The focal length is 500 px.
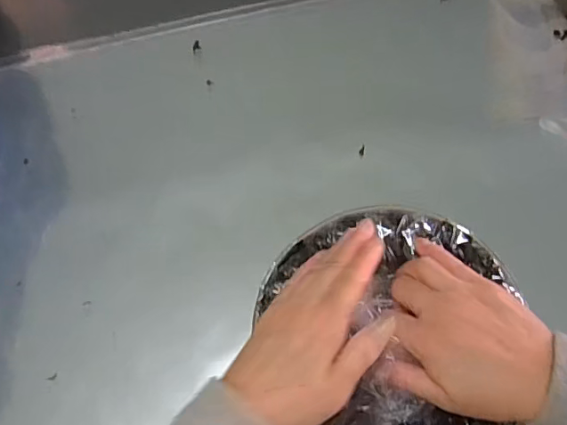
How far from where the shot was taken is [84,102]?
1.760ft

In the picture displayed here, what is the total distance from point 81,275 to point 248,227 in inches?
6.11

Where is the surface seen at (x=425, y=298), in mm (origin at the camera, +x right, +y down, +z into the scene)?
(91, 56, 308)

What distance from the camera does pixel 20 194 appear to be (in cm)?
67.4

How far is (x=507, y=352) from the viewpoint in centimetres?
26.5

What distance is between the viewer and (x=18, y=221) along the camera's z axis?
662mm

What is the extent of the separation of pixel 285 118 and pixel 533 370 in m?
0.35

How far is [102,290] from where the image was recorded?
1.515ft

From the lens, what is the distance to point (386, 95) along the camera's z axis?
0.52 metres

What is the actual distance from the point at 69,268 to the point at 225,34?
286mm

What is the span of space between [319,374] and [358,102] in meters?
0.33

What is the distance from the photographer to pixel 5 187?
0.65 metres

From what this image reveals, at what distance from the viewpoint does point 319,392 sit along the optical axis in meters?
0.25

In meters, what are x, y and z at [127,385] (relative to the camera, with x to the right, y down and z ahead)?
(-0.126, 0.144, 0.419)

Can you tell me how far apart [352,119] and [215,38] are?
0.17 meters

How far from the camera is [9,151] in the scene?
2.168ft

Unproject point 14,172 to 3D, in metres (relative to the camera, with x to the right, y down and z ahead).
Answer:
(-0.336, -0.048, 0.670)

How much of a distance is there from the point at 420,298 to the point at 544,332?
0.245ft
